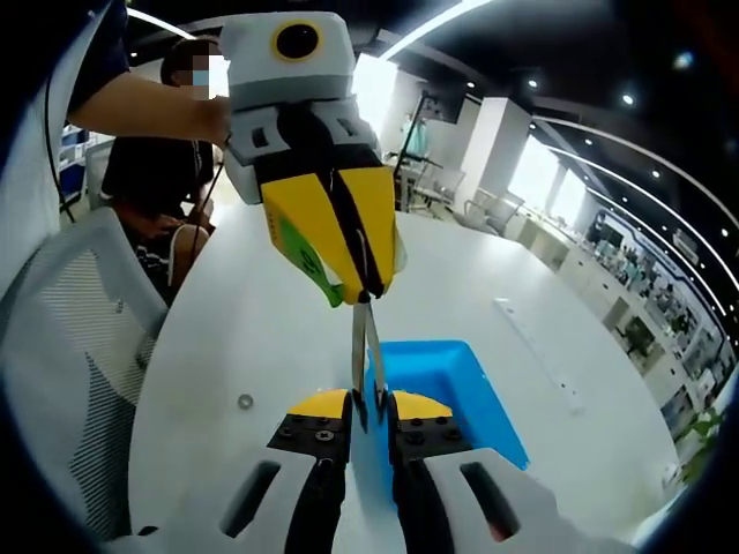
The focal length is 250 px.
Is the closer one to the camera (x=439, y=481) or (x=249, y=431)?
(x=439, y=481)

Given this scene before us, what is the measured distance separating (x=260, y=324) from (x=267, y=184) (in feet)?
0.759

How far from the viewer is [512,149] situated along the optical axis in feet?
10.413

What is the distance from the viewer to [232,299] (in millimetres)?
288

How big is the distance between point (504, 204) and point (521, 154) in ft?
6.343

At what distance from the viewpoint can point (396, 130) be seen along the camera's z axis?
3.255 meters

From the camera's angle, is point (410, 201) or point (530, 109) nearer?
point (410, 201)

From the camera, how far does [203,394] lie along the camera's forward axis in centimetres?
17.5

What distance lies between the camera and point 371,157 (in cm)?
9.9

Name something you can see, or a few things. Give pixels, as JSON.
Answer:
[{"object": "tweezers", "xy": [366, 339]}]

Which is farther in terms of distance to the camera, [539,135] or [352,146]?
[539,135]

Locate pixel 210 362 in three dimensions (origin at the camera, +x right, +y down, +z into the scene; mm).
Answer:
(-169, 86, 205)

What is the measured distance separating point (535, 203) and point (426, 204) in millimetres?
2532

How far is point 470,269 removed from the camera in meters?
0.576

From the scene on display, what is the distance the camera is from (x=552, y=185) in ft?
12.101

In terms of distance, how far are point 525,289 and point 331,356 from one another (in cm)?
58.1

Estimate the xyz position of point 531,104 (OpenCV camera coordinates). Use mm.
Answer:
(2592, -2884, 2529)

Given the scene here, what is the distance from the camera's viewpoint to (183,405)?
6.10 inches
